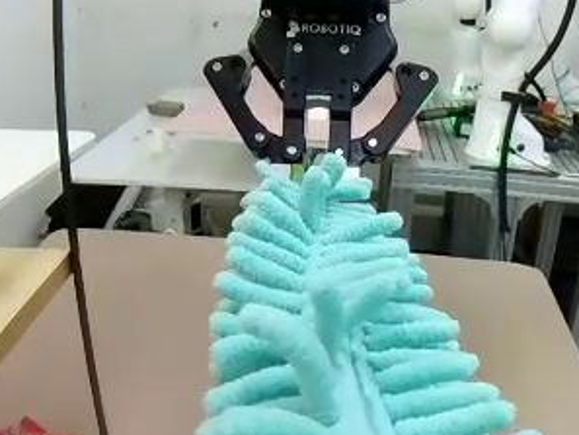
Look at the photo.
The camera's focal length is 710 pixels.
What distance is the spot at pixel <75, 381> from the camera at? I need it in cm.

56.0

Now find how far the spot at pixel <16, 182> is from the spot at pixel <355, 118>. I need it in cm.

80.3

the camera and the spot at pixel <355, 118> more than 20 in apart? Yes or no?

No

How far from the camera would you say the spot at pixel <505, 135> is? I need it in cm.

163.0

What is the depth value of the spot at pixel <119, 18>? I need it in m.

3.155

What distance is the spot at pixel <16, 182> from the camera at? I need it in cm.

105.1

